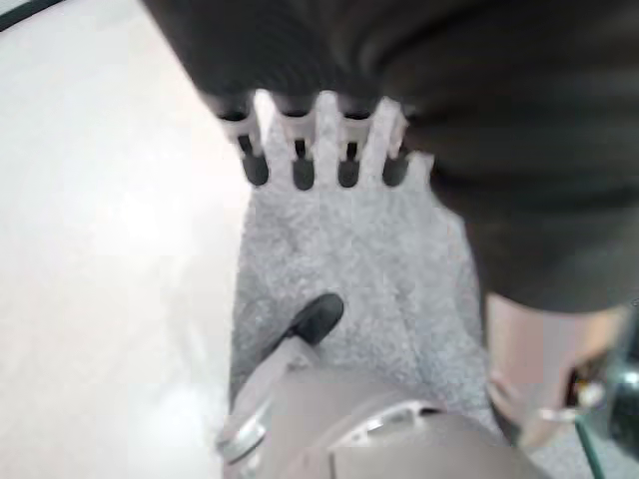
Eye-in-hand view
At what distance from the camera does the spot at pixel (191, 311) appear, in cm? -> Relative to the camera, the spot at pixel (191, 311) sits at a depth of 63 cm.
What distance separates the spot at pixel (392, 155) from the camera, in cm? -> Seen from the camera, the spot at pixel (392, 155) lies at a depth of 15 cm.
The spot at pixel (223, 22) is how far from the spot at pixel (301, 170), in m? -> The 3D distance between the spot at pixel (301, 170) and the spot at pixel (223, 22) comes to 0.09 m.
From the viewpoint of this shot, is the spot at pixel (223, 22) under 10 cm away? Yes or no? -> Yes.
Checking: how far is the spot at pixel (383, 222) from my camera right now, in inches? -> The distance from the camera to the spot at pixel (383, 222) is 25 in.
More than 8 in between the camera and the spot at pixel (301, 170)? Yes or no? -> No.
